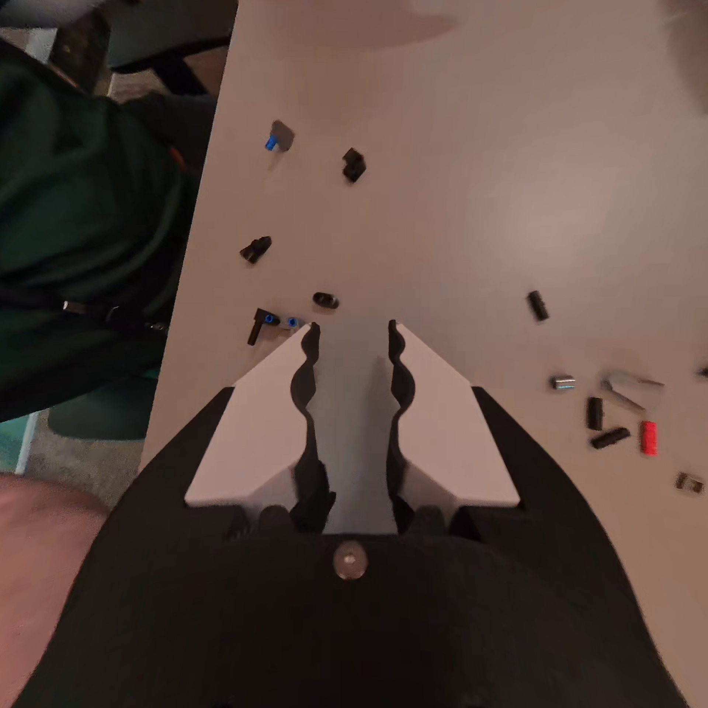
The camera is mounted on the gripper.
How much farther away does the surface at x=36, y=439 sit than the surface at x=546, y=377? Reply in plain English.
Roughly 45.5 inches farther from the camera.
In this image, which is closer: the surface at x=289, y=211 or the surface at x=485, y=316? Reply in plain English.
The surface at x=485, y=316, I think.
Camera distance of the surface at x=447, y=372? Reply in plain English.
Around 3.9 inches.
